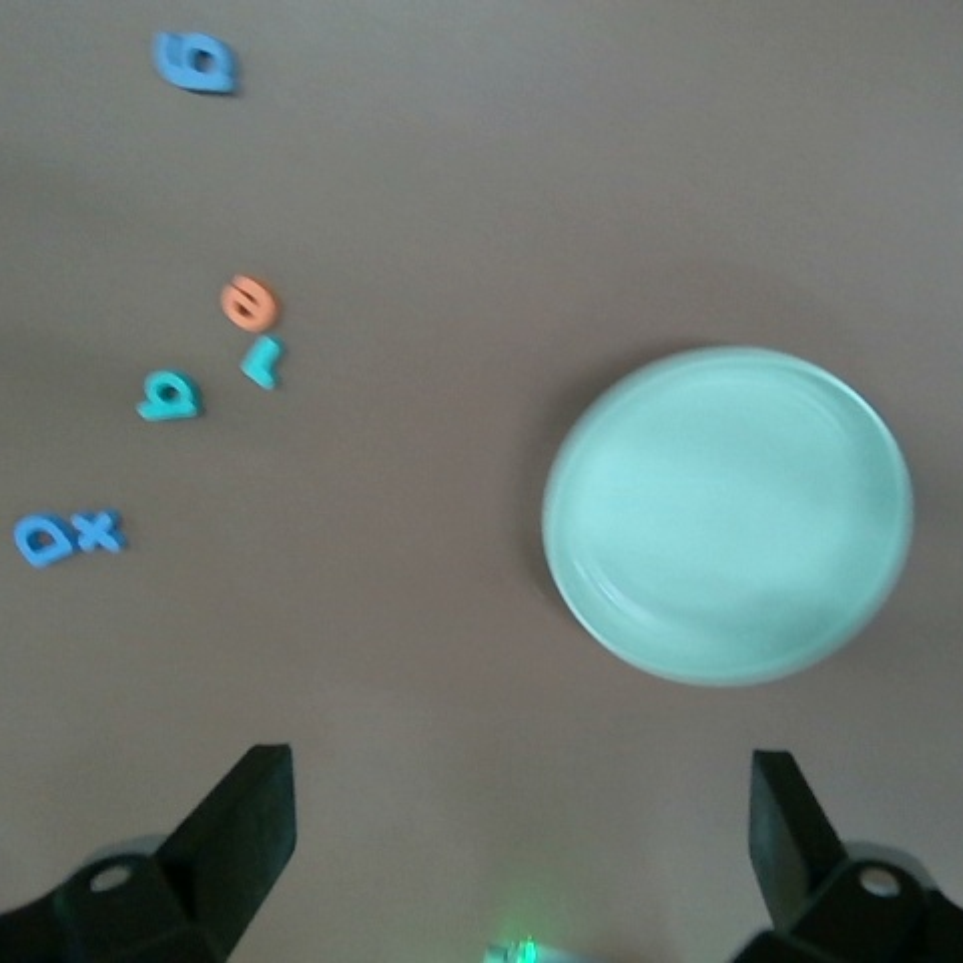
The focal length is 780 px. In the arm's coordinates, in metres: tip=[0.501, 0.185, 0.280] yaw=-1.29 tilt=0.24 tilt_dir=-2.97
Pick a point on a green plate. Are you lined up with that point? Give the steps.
Green plate: pixel (729, 516)
Going straight down, the gripper lands at: (569, 415)
Error right in the image ≈ 0.091 m
Error up in the image ≈ -0.057 m
Image right, in the arm's axes = (cos(yaw), sin(yaw)) = (cos(-1.29), sin(-1.29)) = (0.277, -0.961)
Image up, in the arm's axes = (-sin(yaw), cos(yaw)) = (0.961, 0.277)
Move = error right × image right + error up × image up = 0.091 × (0.277, -0.961) + (-0.057) × (0.961, 0.277) = (-0.030, -0.103) m
New position = tip + move = (0.501, 0.185) + (-0.030, -0.103) = (0.471, 0.082) m
Distance to move = √((-0.030)² + (-0.103)²) = 0.107 m
Lined up (within 0.02 m)? 0.107 ≥ 0.02, so no
